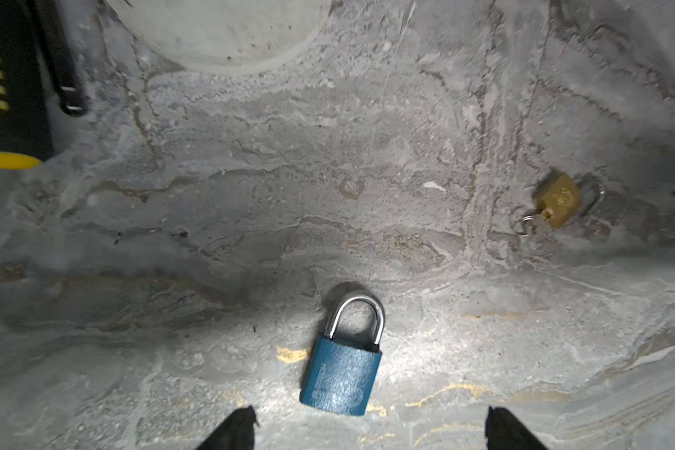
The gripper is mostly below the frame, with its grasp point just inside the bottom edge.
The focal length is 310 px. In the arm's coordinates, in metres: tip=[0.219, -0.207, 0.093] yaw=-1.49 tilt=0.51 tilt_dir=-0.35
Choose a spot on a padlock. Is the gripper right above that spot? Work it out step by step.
Padlock: at (345, 364)
Where the gripper would land: (339, 356)
Error right in the picture ≈ 0.003 m
Error up in the picture ≈ -0.004 m
Picture right, in the arm's axes = (cos(yaw), sin(yaw)) = (cos(-1.49), sin(-1.49)) = (0.081, -0.997)
Picture up, in the arm's axes = (-sin(yaw), cos(yaw)) = (0.997, 0.081)
Move = error right * picture right + error up * picture up = 0.003 * (0.081, -0.997) + (-0.004) * (0.997, 0.081) = (-0.004, -0.003) m
Goal = tip + move = (0.219, -0.207) + (-0.004, -0.003) = (0.215, -0.210) m
Distance to move = sqrt((-0.004)^2 + (-0.003)^2) = 0.005 m
Lined up (within 0.02 m)? 0.005 < 0.02, so yes
